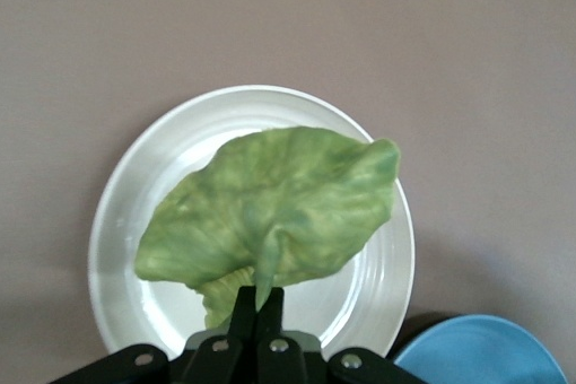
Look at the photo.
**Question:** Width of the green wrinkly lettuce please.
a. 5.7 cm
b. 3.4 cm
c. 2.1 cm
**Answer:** a. 5.7 cm

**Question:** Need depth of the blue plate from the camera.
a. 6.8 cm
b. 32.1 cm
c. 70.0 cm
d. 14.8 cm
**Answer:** b. 32.1 cm

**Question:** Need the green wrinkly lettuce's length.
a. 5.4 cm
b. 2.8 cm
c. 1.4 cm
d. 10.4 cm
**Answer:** d. 10.4 cm

